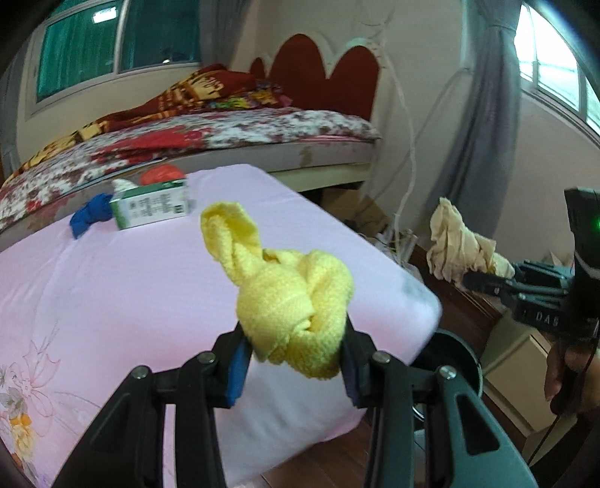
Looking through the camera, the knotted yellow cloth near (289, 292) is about nine centimetres away.
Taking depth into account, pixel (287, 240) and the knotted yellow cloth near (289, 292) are twenty-two centimetres apart.
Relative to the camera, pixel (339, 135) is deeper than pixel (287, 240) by fifty-one centimetres.
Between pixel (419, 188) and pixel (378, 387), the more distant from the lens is pixel (419, 188).
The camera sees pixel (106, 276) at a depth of twenty-two centimetres.
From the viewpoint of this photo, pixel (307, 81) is one hundred ten centimetres away.
